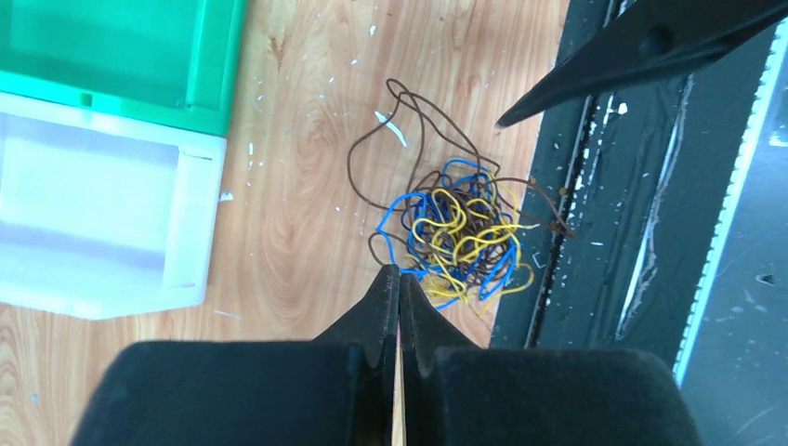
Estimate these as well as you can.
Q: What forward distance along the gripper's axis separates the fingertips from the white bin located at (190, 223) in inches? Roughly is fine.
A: 4 inches
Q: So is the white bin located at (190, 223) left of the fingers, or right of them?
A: left
